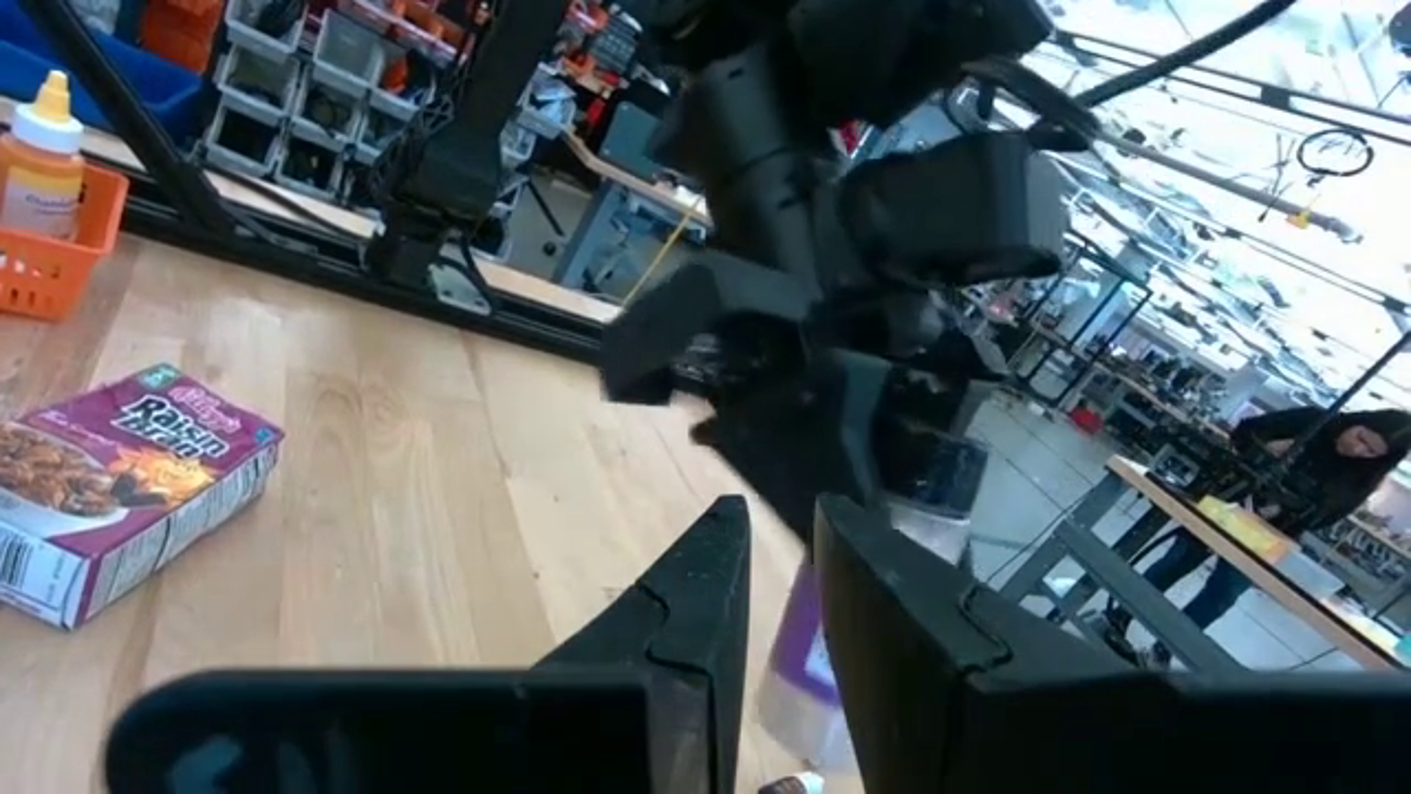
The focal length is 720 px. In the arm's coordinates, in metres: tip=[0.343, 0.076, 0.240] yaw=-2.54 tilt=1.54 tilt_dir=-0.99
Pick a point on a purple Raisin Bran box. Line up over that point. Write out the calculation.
Purple Raisin Bran box: at (139, 462)
Spot straight below the gripper: below the image
Gap right in the image ≈ -0.190 m
Gap up in the image ≈ 0.178 m
Image right, in the arm's axes = (cos(yaw), sin(yaw)) = (cos(-2.54), sin(-2.54)) = (-0.824, -0.566)
Image up, in the arm's axes = (-sin(yaw), cos(yaw)) = (0.566, -0.824)
Move = gap right · image right + gap up · image up = -0.190 · (-0.824, -0.566) + 0.178 · (0.566, -0.824) = (0.257, -0.039) m
New position = tip + move = (0.343, 0.076) + (0.257, -0.039) = (0.600, 0.037) m
Length of the move = √(0.257² + (-0.039)²) = 0.260 m
Lined up to begin with (within 0.02 m)? 0.260 ≥ 0.02, so no
